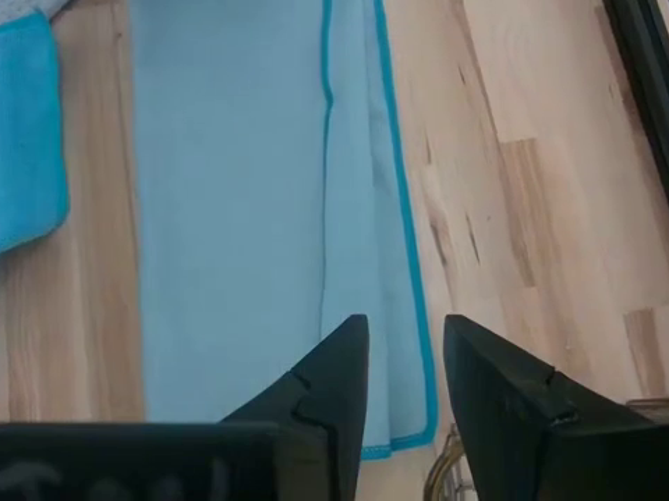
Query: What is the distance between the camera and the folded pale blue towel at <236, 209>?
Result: ~276 millimetres
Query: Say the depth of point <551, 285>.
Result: ~259 millimetres
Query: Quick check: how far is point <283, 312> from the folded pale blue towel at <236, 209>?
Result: ~68 millimetres
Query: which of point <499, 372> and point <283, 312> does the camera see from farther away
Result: point <283, 312>
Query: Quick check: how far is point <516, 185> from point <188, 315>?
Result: ~210 millimetres
